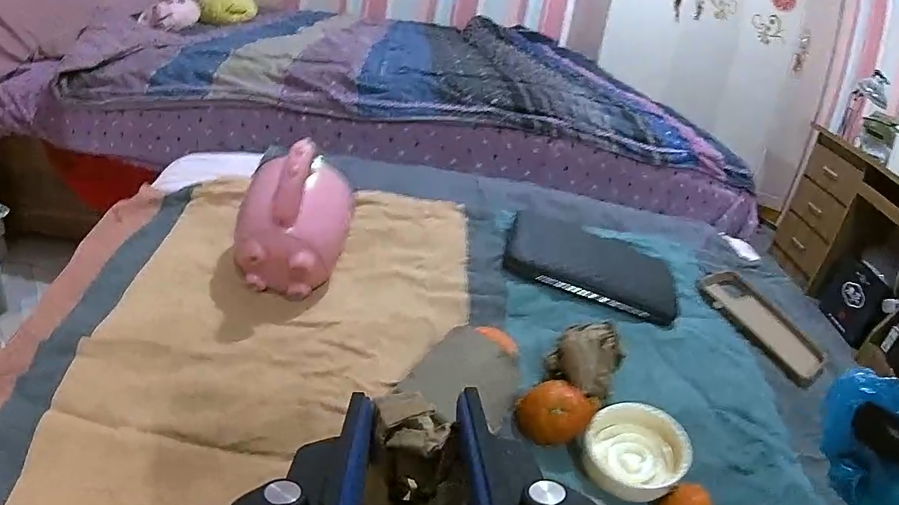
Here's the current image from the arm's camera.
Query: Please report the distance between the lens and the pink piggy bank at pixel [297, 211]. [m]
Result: It's 0.264m away.
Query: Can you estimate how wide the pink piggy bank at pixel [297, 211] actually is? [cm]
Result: Somewhere near 6.9cm.
